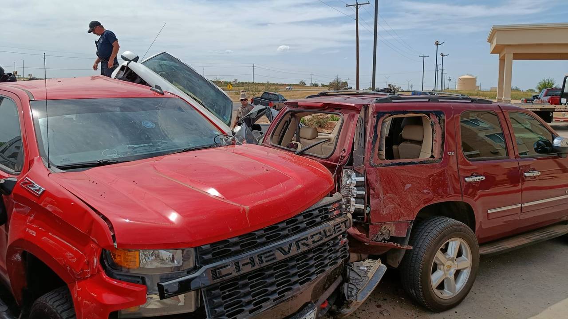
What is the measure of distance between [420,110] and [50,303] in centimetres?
325

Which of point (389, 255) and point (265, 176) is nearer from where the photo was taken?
point (265, 176)

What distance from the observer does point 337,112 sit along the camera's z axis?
3.98 metres

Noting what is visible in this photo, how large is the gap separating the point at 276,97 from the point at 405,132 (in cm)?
1481

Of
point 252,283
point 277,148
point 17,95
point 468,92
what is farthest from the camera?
point 468,92

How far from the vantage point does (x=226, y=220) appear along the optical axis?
2.21 metres

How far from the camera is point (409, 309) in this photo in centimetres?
387

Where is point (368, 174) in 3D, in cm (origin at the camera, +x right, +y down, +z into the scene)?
(69, 13, 349)

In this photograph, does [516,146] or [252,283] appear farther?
[516,146]

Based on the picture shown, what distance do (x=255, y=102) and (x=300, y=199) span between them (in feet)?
53.4

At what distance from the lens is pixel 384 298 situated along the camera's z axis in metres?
4.07

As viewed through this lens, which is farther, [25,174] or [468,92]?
[468,92]

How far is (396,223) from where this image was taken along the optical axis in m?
3.58

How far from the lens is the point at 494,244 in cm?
448

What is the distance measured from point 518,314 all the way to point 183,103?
3696 millimetres

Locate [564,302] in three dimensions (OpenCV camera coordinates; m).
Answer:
(2.66, 1.36, 4.03)

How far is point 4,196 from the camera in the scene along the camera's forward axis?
2920 millimetres

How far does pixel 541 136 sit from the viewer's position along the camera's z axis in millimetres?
4910

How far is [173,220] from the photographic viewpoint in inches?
83.7

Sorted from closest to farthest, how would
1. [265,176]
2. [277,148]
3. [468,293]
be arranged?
[265,176], [468,293], [277,148]

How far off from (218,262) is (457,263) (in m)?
2.58

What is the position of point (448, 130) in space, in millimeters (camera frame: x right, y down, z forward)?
(1546, -277, 3996)

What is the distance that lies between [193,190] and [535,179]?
152 inches
